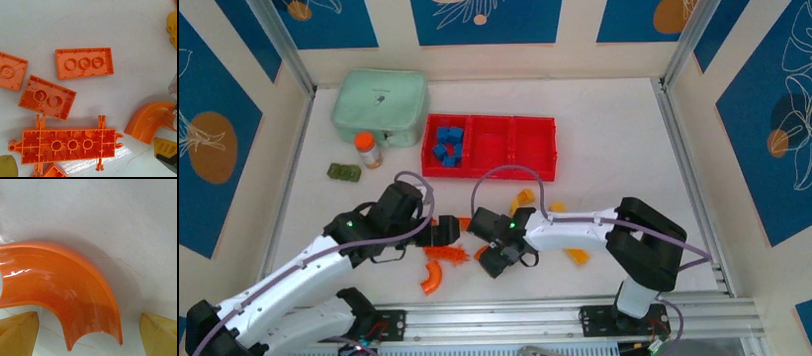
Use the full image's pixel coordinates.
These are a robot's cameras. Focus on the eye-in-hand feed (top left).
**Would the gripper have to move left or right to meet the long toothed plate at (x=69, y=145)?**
Left.

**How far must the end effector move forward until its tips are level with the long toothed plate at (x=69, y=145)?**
0.083 metres.

